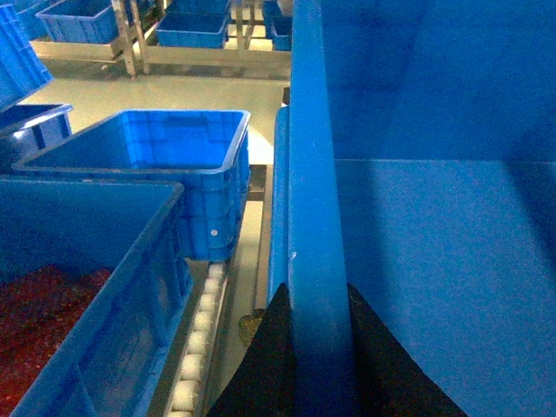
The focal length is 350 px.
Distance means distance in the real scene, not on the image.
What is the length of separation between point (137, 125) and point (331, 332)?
925 millimetres

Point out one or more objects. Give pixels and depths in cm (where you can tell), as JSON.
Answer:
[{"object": "roller rail", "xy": [198, 338], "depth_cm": 46.0}, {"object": "empty blue crate", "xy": [188, 165]}, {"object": "blue box", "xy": [131, 295], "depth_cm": 33.1}]

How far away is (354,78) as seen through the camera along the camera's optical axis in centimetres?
24.9

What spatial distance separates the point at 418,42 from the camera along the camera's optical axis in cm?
22.6

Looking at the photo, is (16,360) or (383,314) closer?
(383,314)

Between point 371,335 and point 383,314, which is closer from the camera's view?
point 371,335

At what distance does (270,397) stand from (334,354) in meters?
0.02

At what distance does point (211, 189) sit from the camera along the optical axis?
0.52 m

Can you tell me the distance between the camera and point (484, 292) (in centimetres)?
25.4

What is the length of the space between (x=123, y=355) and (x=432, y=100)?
34.5 cm

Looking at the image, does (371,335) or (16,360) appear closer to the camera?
(371,335)

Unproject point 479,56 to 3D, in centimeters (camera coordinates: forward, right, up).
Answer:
(23.3, 13.0, 10.8)

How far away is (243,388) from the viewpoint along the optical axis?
0.07 m

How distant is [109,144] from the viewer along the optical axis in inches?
31.10

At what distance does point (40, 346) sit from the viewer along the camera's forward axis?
0.39m

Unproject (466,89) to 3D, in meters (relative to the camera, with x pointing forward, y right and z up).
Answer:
(0.256, 0.132, 0.094)

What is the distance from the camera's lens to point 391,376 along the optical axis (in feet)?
0.22

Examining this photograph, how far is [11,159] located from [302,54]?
31.25 inches
